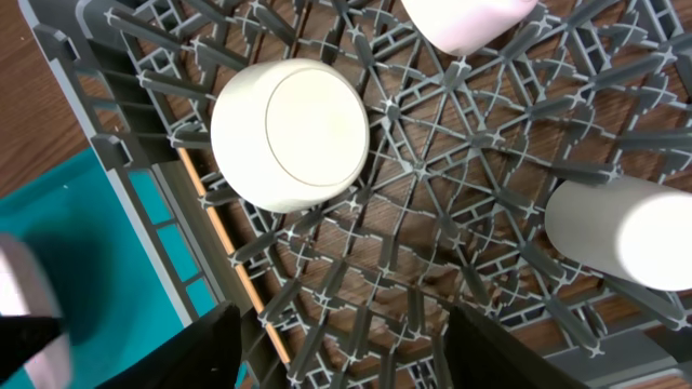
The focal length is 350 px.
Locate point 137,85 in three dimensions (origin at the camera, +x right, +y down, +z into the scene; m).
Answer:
(-0.202, -0.106, 0.344)

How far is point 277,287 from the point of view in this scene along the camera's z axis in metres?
0.36

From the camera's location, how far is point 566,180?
27.9cm

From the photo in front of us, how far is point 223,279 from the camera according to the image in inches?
12.75

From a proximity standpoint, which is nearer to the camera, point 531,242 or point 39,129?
point 531,242

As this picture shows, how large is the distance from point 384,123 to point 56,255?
1.352 feet

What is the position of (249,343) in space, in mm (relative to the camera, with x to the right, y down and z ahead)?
(-88, 141, 327)

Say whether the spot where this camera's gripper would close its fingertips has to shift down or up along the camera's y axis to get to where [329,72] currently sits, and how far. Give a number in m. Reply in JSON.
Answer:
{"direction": "up", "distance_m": 0.119}

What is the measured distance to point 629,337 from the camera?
291mm

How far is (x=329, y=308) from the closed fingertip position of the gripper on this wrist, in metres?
0.28

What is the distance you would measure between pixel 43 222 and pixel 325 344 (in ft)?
1.18

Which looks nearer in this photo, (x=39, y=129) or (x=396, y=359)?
(x=396, y=359)

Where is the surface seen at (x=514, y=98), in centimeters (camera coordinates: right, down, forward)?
(14.6, -8.0, 29.8)

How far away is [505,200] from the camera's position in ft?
0.88

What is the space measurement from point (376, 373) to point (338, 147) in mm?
234

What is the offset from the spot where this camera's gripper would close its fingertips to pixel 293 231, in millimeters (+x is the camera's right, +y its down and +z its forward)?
(-36, -6, 166)

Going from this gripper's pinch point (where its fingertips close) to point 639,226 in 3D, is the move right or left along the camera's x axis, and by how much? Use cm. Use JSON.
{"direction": "right", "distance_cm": 16.8}

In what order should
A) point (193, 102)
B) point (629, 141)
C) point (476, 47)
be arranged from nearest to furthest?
point (476, 47), point (629, 141), point (193, 102)

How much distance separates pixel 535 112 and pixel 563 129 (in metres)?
0.04

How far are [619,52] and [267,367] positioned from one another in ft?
1.35

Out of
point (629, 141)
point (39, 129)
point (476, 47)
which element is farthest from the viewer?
point (39, 129)

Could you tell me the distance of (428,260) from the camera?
311 mm

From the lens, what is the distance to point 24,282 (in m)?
0.32

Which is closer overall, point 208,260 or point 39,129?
point 208,260

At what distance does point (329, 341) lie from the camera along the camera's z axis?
0.36 meters

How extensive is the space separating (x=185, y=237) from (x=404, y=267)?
0.20 metres

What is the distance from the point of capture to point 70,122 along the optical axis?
1.282ft
